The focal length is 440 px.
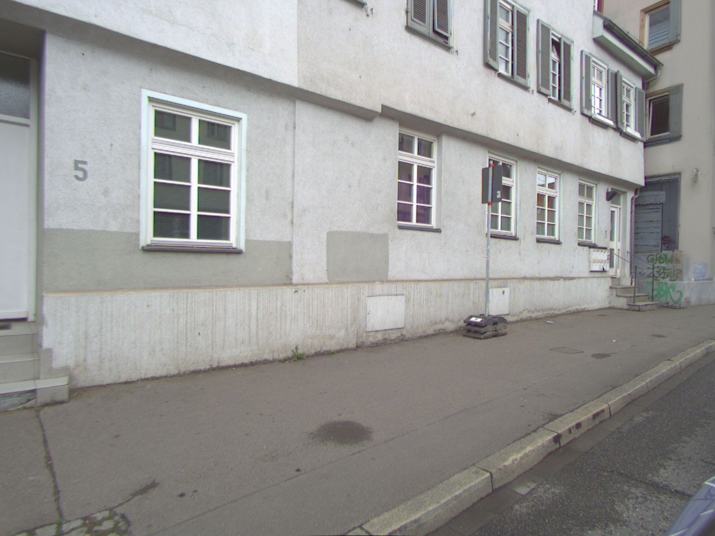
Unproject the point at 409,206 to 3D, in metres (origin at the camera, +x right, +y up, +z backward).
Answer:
(0.93, 1.07, -7.97)

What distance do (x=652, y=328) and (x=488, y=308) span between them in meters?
3.36

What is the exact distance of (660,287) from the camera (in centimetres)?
1370

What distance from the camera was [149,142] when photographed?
16.3 feet

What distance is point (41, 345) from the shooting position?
4285 mm

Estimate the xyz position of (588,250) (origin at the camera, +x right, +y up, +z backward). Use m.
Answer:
(6.13, 0.44, -11.69)

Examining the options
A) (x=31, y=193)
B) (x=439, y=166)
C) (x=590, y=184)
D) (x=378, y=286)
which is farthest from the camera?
(x=590, y=184)

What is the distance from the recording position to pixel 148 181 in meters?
4.99

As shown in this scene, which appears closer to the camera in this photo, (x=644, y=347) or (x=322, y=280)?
(x=322, y=280)

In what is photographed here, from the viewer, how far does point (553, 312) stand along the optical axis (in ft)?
34.2

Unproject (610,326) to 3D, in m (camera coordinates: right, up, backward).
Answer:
(5.18, -1.15, -9.02)

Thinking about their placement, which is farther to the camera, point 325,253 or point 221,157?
point 325,253

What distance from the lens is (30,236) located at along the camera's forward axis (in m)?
4.95

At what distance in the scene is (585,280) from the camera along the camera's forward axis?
11.4 m

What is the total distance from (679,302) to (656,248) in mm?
1727

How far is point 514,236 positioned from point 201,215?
21.8 feet

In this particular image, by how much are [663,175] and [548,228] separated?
5.91 meters

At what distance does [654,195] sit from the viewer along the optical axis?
13.8 metres

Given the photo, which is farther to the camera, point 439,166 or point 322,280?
point 439,166

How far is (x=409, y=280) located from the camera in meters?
7.30

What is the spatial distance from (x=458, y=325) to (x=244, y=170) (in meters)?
4.69

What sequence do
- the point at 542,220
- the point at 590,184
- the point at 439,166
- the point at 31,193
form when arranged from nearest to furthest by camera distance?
1. the point at 31,193
2. the point at 439,166
3. the point at 542,220
4. the point at 590,184

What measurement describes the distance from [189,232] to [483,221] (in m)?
5.73
